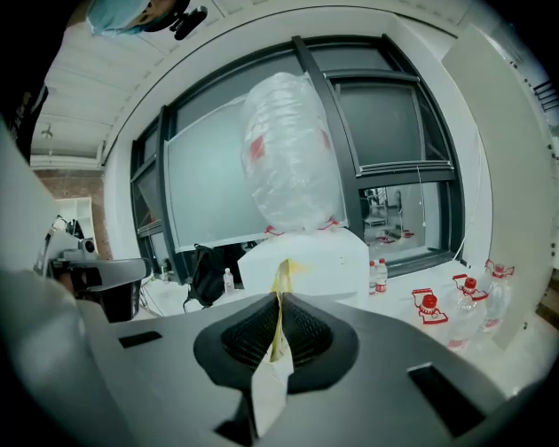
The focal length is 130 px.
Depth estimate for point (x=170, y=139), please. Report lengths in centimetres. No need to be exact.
The camera is 120 centimetres from point (x=170, y=139).

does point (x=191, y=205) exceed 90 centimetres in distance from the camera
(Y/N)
Y

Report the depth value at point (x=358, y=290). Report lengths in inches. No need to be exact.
About 11 inches from the camera.

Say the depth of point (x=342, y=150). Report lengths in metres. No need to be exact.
Somewhere near 0.75 metres.

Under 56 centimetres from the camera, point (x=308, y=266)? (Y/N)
Y

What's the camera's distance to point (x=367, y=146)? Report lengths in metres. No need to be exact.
That's 0.80 metres.

